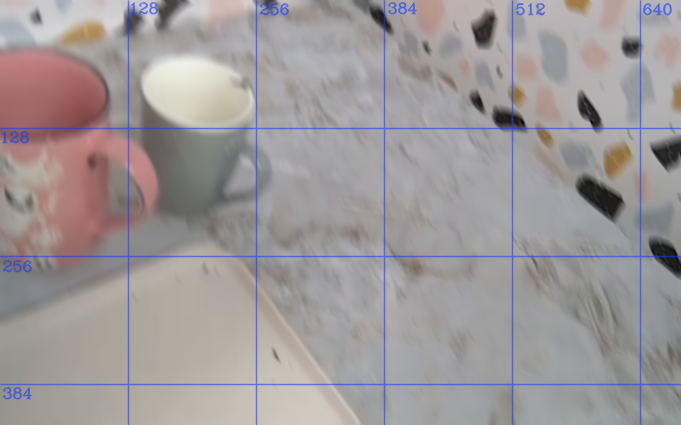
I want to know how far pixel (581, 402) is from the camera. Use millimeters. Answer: 460 millimeters
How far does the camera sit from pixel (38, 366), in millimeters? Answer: 334 millimeters
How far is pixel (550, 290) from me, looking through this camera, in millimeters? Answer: 537 millimeters
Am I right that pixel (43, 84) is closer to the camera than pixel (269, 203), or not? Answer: yep
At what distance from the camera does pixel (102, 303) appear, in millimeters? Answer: 376 millimeters
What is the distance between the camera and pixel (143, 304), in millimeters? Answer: 386 millimeters
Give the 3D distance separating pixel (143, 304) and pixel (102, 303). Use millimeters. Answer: 28 millimeters
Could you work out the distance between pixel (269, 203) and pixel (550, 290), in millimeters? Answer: 276 millimeters
